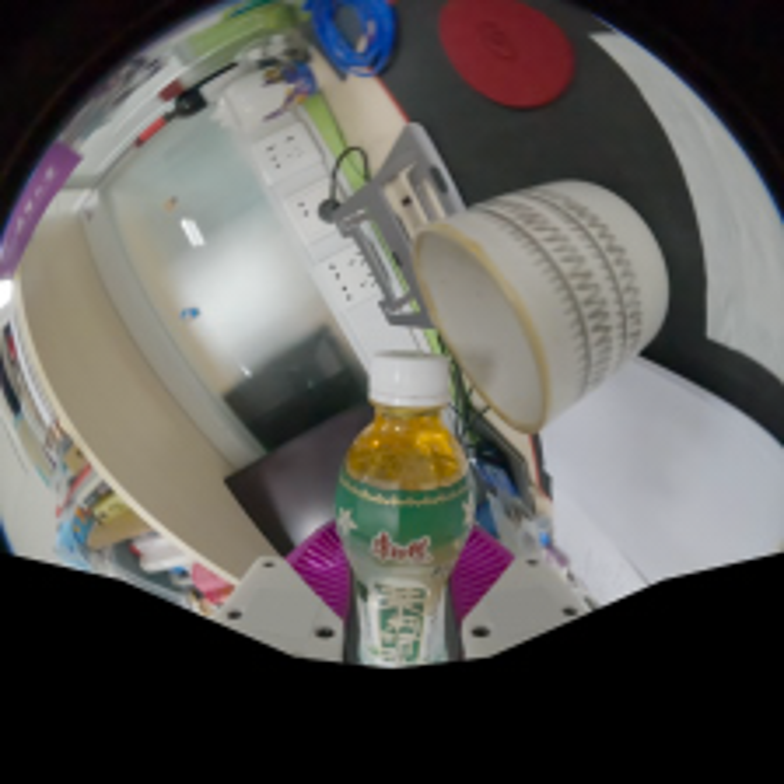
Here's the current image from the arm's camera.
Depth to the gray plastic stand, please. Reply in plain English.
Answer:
Depth: 20 centimetres.
